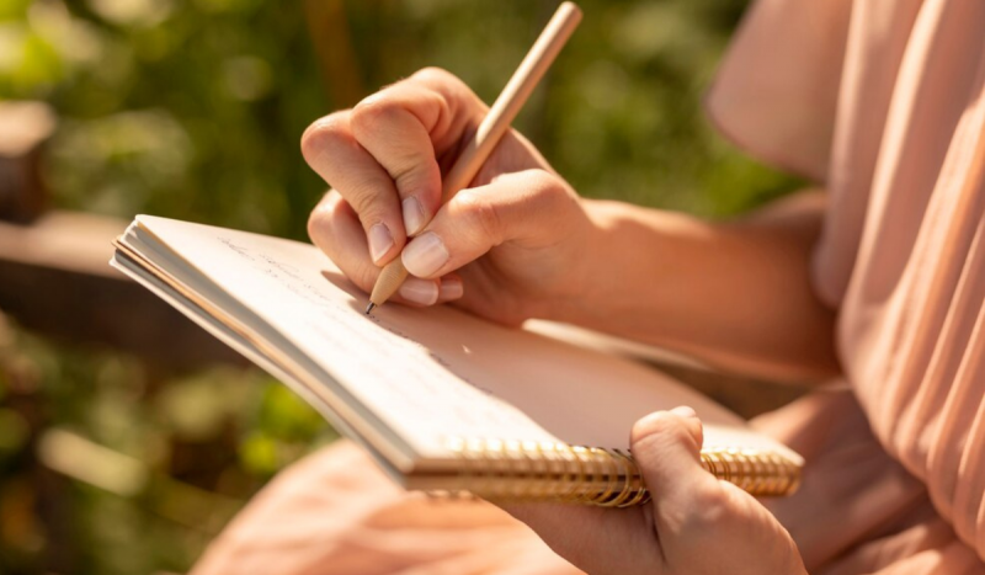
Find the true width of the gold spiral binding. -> Roughly 1.5 cm.
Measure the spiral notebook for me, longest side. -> Probably 20.9 cm.
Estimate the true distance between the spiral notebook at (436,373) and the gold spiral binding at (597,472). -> Estimated: 5.6 cm.
